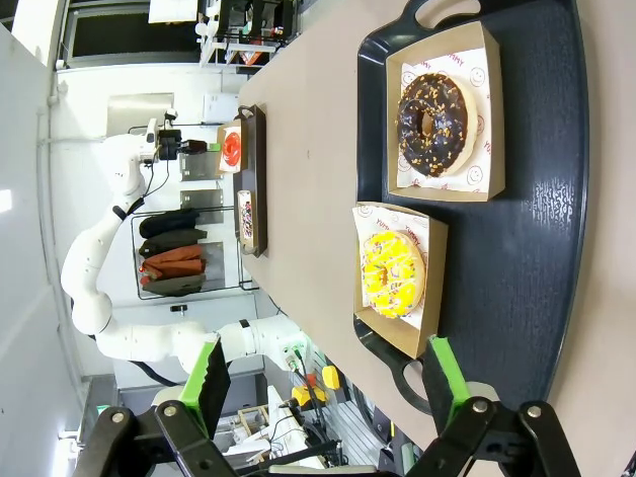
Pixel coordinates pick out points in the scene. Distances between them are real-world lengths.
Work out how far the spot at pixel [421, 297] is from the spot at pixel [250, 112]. Approx. 78.1 centimetres.
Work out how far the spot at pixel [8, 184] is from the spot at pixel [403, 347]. Approx. 334.8 centimetres.
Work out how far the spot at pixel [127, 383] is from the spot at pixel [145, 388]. Approx. 24.8 centimetres.
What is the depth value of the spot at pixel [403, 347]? Approx. 37.1 centimetres.
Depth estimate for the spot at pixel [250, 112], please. Approx. 95.6 centimetres.
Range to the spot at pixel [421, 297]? Approx. 35.0 centimetres.
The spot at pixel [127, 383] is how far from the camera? Approx. 399.2 centimetres.
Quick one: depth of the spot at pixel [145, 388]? Approx. 408.1 centimetres.
